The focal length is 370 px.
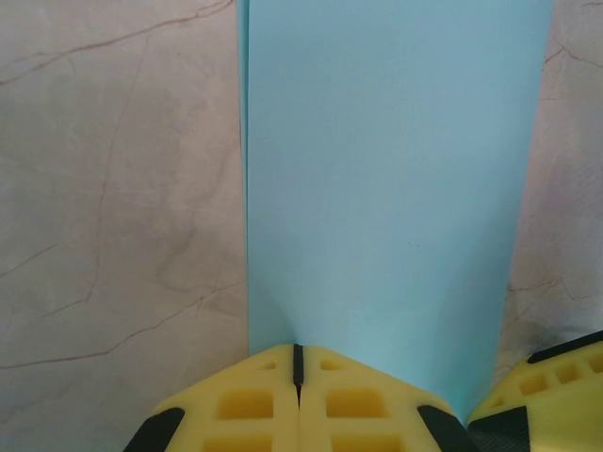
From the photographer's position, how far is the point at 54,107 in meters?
0.062

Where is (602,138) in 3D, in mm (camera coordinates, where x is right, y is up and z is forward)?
(118, 34, 141)

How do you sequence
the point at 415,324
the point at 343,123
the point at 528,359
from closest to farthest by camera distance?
the point at 343,123 < the point at 415,324 < the point at 528,359

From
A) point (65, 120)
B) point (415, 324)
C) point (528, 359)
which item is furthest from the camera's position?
point (528, 359)

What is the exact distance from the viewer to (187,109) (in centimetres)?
7.2

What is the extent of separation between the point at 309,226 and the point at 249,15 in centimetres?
4.7

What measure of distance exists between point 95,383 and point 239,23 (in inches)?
3.06

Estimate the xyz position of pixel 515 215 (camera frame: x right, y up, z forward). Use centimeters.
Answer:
(7.5, 0.4, 12.5)

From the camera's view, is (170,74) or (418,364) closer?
(170,74)

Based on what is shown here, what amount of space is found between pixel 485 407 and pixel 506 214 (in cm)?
7.1

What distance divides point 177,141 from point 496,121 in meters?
0.095

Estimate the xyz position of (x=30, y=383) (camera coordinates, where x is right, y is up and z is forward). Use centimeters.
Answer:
(-5.0, -2.9, 6.8)

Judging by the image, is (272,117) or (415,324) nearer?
(272,117)

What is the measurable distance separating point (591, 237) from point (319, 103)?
13.9 centimetres

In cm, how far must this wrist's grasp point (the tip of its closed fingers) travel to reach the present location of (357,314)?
2.1

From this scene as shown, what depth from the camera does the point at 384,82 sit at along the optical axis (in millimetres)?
91

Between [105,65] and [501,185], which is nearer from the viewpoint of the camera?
[105,65]

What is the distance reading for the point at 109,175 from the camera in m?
0.068

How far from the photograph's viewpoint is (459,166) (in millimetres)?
108

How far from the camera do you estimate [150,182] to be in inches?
2.80

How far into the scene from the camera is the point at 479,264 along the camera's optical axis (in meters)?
0.121

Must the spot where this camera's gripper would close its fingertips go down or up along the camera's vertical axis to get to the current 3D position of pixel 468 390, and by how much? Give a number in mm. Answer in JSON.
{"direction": "down", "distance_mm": 24}

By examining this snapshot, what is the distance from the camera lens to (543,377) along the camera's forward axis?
0.133m

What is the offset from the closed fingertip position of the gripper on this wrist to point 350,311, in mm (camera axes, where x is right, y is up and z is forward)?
(14, 13, 7)

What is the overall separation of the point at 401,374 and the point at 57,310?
95 mm

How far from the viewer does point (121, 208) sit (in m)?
0.070

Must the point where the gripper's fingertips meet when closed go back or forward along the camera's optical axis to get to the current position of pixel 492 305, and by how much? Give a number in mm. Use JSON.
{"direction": "forward", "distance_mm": 36}
